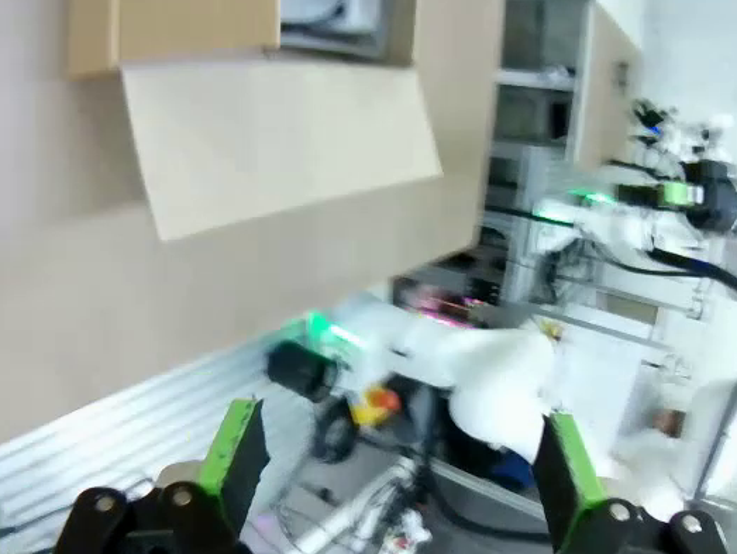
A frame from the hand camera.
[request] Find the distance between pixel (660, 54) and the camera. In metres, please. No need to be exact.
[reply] Pixel (660, 54) appears at a camera distance of 2.40 m.
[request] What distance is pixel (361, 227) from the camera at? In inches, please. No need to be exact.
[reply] Seen from the camera, pixel (361, 227) lies at a depth of 28 in.
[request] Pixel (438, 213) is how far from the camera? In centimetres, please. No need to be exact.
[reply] The distance from the camera to pixel (438, 213) is 87 cm.
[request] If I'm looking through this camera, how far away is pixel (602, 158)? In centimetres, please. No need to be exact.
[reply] Pixel (602, 158) sits 175 cm from the camera.
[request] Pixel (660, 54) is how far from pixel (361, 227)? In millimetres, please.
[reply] As the crow flies, pixel (361, 227) to pixel (660, 54) is 2672 mm.
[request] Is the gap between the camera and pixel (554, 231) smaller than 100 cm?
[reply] no
